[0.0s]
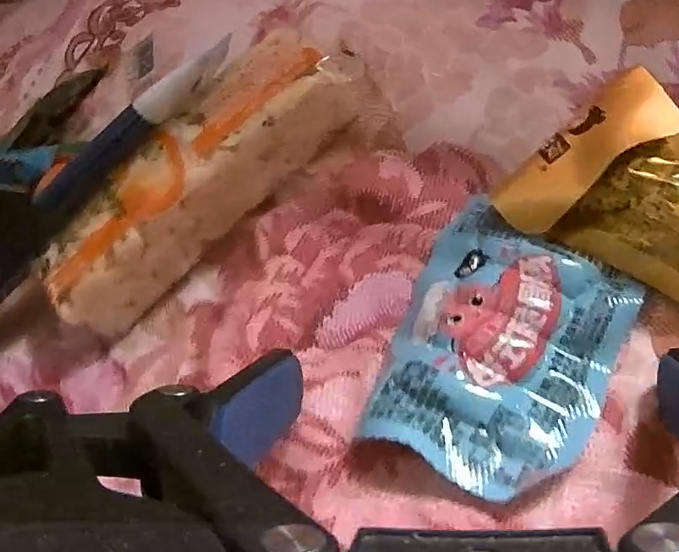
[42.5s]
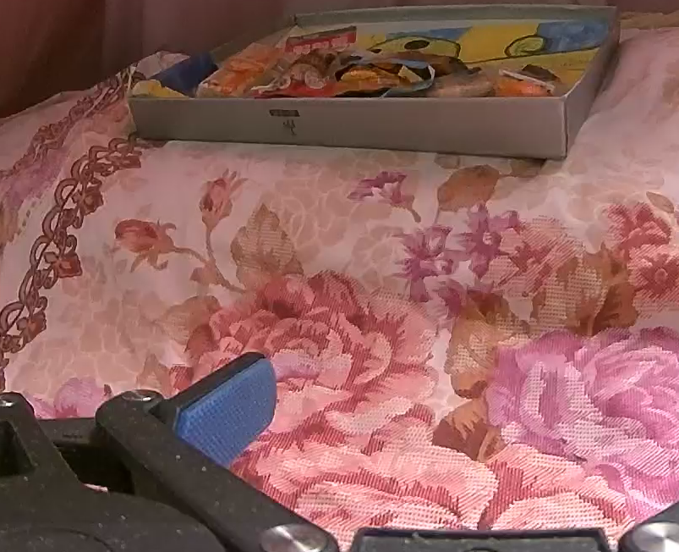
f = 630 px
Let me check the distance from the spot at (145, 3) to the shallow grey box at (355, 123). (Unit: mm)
435 millimeters.

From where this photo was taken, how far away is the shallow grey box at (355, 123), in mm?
379 millimeters.

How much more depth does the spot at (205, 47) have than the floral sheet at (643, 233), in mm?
413 millimeters.

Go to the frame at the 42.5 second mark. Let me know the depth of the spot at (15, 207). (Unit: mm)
432 millimeters.

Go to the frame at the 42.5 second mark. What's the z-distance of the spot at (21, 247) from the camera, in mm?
408 millimeters.

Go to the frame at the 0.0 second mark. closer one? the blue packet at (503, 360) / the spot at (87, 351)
The blue packet at (503, 360).

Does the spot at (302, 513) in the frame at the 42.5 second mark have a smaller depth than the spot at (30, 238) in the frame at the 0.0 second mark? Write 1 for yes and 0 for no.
0

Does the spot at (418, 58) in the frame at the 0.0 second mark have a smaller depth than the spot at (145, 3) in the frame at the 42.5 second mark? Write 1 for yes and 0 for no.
1

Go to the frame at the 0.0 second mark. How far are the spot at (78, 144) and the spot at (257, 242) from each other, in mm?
126 millimeters.

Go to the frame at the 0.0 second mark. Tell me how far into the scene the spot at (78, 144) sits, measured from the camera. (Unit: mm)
275 millimeters.

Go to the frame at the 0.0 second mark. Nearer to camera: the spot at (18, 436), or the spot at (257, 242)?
The spot at (18, 436).

